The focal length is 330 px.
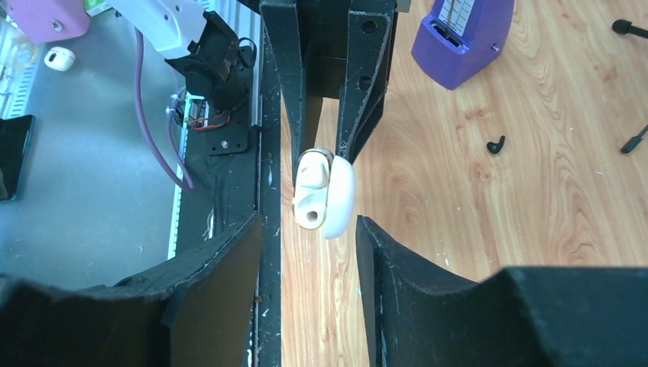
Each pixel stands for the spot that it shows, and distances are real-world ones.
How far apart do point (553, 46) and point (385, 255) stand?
0.54 meters

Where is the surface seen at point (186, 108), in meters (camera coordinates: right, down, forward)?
(-0.226, -0.123, 0.548)

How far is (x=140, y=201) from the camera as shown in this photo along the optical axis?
0.51m

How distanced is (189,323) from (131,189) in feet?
1.72

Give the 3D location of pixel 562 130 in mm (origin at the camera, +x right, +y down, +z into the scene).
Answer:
(319, -68, 428)

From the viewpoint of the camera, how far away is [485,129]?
0.45 metres

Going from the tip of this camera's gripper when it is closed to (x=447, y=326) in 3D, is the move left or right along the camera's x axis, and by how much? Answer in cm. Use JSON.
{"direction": "right", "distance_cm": 2.5}

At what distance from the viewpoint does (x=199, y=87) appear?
435 mm

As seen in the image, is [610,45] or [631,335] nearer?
[631,335]

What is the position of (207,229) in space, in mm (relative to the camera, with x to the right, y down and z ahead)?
(-162, 69, 468)

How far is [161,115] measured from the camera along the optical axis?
55.3cm

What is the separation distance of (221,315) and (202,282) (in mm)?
19

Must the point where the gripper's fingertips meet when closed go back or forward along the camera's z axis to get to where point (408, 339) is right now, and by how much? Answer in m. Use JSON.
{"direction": "back", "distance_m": 0.088}

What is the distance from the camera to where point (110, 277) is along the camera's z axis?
0.47 metres

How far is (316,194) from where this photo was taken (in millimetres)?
209

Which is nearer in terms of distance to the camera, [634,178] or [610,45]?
[634,178]

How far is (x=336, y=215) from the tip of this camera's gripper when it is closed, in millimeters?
47

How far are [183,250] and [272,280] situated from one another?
0.14 meters

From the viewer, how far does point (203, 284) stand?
77mm

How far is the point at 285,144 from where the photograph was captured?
49.8 cm

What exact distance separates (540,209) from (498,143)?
9.6 centimetres

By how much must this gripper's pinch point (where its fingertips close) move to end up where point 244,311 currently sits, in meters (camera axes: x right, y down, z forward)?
(-0.021, 0.027, -0.036)

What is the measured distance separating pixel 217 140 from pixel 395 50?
1.026 ft

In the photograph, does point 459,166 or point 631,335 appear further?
point 459,166

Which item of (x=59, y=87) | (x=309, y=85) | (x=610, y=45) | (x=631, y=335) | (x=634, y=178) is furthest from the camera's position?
(x=59, y=87)

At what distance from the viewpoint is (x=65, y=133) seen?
580 millimetres

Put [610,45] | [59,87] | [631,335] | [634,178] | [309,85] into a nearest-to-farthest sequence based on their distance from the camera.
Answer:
[631,335] < [309,85] < [634,178] < [610,45] < [59,87]
